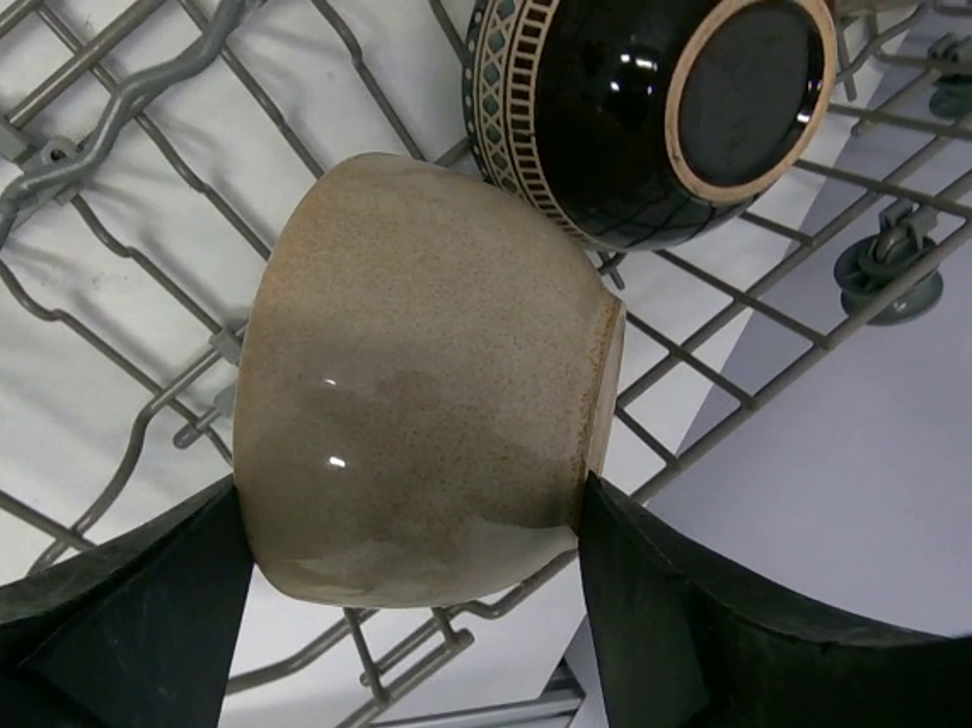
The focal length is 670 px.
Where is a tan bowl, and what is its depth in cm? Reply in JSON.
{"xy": [435, 336], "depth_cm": 12.3}
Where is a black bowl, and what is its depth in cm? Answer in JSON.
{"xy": [640, 118], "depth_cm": 16.8}
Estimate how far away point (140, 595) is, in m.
0.091
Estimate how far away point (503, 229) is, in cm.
13.5
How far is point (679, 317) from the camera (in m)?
0.290
